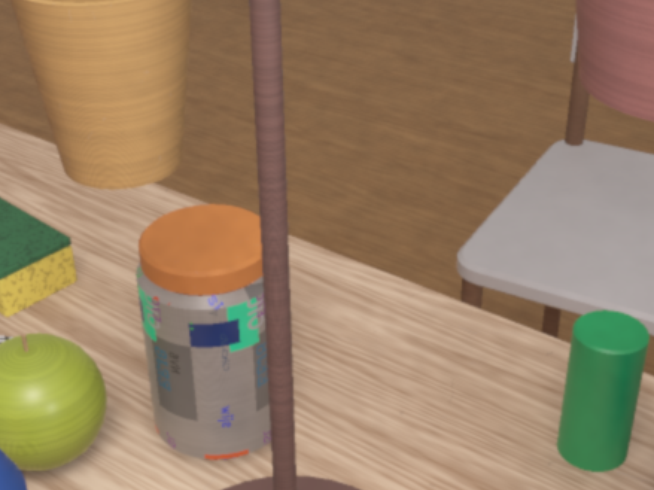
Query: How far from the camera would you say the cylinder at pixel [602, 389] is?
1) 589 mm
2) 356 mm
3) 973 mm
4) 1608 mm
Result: 1)
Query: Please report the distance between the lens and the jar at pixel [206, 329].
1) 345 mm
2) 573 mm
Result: 2)
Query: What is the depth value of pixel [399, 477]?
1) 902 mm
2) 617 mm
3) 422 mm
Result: 2)
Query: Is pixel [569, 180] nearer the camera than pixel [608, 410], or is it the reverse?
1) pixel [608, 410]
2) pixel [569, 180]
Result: 1)
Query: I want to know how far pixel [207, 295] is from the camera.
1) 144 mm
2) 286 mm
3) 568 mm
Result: 3)
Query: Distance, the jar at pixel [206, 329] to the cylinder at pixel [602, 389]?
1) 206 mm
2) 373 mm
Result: 1)
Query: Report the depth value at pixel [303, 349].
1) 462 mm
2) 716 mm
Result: 2)
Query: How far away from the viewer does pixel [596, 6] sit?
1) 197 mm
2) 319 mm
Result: 2)
